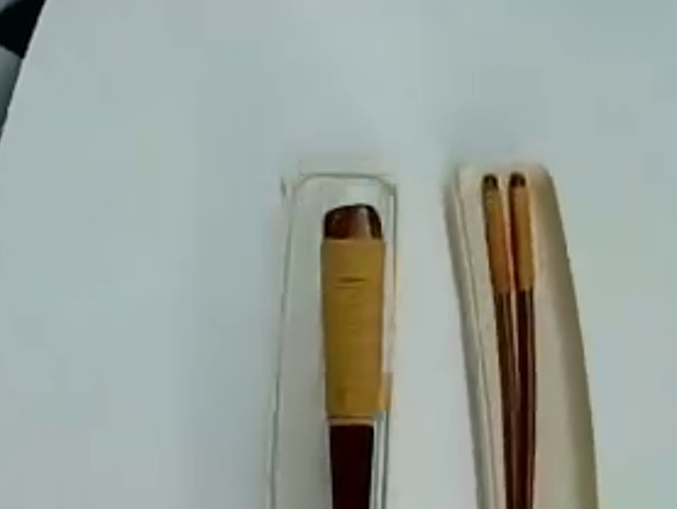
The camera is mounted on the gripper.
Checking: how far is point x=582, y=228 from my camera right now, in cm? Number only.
25.9
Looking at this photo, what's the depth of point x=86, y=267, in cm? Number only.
24.9
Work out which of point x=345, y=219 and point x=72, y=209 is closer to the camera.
point x=345, y=219
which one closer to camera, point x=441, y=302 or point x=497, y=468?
point x=497, y=468
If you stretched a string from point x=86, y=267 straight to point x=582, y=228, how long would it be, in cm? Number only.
26.4
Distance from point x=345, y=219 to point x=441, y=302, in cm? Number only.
12.6
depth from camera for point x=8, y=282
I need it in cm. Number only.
24.6
